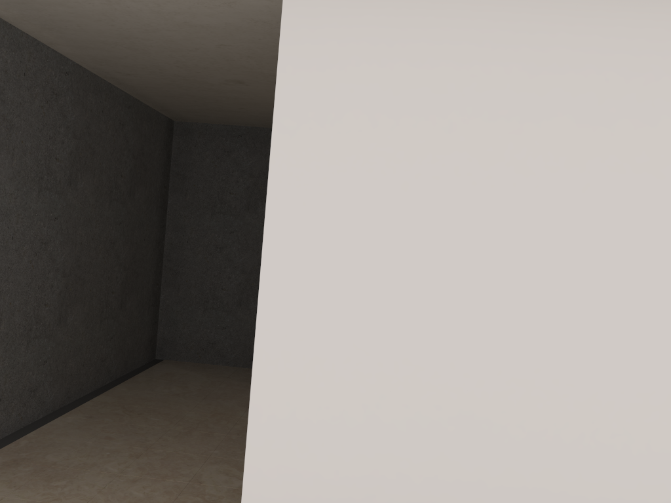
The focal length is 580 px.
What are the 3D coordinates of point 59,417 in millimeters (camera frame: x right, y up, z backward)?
(-1940, -1167, -4082)

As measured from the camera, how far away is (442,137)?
83.4 inches

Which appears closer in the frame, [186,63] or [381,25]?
[381,25]

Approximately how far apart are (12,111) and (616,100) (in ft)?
10.6

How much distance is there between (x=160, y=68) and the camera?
406cm

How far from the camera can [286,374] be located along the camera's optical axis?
2.17 meters

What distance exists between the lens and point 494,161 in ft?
6.90

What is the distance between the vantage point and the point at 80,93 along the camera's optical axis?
13.7 feet

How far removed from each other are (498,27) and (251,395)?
1627mm

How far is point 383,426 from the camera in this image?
2150 millimetres

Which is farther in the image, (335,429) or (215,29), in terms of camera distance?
(215,29)

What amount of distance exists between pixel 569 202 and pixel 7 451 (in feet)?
11.0

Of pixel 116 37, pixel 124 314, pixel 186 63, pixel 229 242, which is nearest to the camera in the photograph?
pixel 116 37

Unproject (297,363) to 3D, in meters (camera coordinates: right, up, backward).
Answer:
(-0.14, -0.42, -2.17)

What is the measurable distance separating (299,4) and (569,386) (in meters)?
1.71

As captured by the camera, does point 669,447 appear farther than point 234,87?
No

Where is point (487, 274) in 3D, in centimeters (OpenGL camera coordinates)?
(55, -8, -211)

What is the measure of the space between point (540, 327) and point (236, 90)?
3.21 metres

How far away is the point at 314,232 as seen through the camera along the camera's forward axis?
2.16 metres

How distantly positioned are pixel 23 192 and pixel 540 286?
313 centimetres

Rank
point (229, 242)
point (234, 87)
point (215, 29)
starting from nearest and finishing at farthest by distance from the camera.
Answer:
1. point (215, 29)
2. point (234, 87)
3. point (229, 242)

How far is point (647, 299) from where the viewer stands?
2.07 metres

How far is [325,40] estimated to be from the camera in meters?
2.14
